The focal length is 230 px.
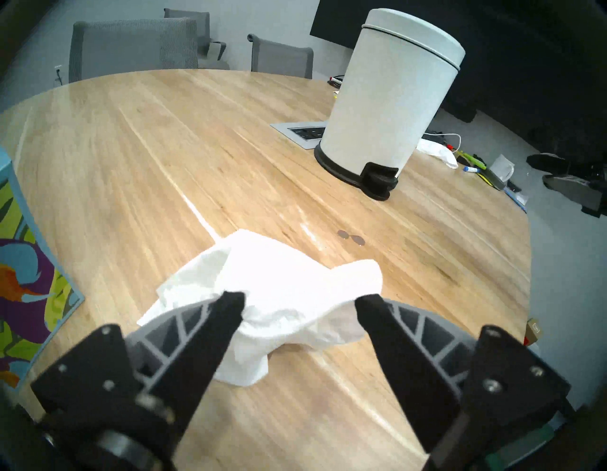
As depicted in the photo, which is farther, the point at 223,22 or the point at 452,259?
the point at 223,22

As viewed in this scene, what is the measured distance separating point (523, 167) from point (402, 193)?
35.75 inches

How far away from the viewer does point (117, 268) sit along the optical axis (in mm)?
183

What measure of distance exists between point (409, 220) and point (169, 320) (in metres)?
0.39

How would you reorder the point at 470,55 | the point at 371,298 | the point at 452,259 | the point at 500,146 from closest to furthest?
the point at 371,298 → the point at 452,259 → the point at 470,55 → the point at 500,146

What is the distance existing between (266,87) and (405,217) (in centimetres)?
66.6

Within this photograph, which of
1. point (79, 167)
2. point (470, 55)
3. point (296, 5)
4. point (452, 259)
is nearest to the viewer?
point (79, 167)

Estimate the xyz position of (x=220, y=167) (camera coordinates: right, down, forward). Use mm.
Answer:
(-121, -98, 331)

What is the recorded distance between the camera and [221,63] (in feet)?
6.21

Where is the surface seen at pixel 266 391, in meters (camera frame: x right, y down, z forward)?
(-0.026, 0.114, 0.156)

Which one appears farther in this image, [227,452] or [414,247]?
[414,247]

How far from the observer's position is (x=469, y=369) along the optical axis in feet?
0.19

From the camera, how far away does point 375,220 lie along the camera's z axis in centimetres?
35.3

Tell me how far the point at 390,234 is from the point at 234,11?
2.48 meters

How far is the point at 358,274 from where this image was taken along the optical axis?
123 mm

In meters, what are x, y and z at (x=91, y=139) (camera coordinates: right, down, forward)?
(-0.325, -0.145, 0.292)

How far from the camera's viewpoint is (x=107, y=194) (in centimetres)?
23.4

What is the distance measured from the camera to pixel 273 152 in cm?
41.3

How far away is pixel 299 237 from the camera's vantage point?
10.93 inches

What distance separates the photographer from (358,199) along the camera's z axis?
0.38 meters

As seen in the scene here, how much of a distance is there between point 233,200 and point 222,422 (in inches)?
9.07

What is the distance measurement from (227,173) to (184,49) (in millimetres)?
741
